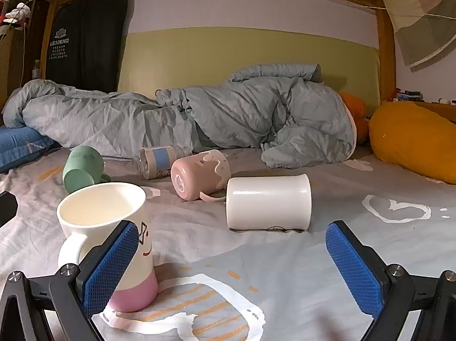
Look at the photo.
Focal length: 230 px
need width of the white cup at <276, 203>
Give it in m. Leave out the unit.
0.072

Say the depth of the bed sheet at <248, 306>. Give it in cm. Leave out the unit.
16.8

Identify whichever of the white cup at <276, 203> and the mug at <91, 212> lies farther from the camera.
white cup

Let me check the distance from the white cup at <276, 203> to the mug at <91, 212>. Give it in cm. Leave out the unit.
21.4

